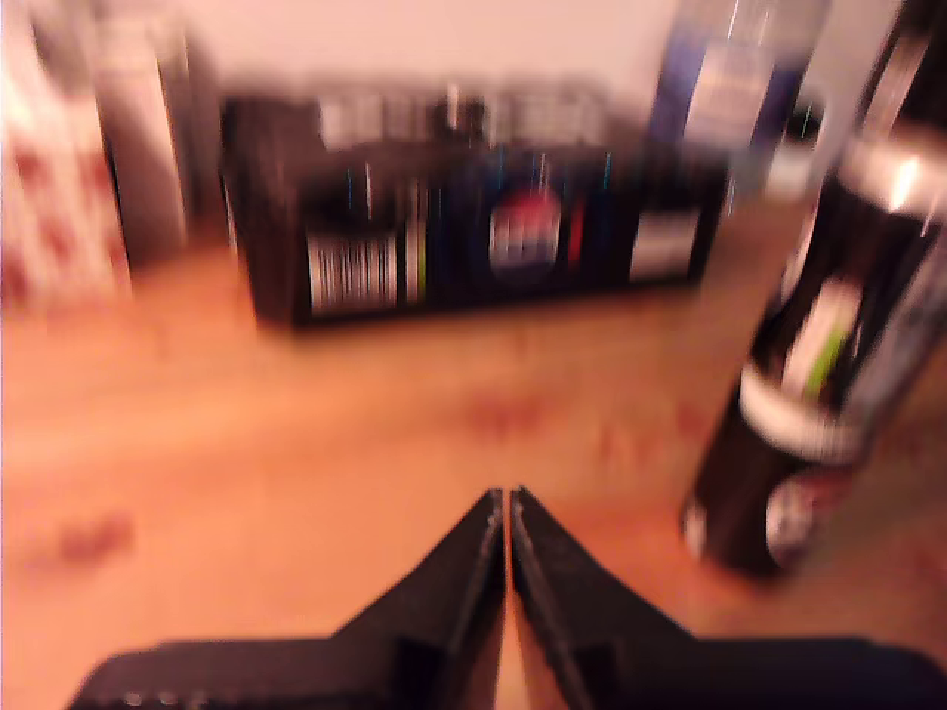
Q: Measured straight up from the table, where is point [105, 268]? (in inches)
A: 0.8
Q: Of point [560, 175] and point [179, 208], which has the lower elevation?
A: point [179, 208]
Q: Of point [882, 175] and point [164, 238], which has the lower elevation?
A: point [164, 238]
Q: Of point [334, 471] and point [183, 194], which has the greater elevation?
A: point [183, 194]
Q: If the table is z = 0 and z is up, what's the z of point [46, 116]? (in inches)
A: 4.9
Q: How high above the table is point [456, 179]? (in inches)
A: 4.5
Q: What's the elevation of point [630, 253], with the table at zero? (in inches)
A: 1.9
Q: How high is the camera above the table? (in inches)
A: 11.2
